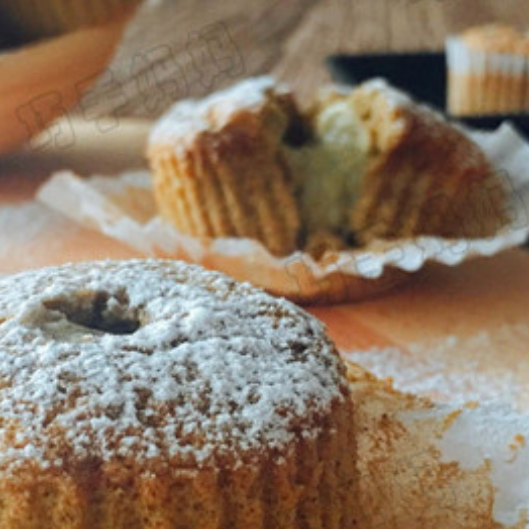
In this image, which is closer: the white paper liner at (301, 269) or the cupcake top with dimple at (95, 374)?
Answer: the cupcake top with dimple
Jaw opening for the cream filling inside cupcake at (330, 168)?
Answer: 1.8 cm
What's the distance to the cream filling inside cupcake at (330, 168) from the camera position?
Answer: 42.1 cm
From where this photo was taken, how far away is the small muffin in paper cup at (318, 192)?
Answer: 42.1 cm
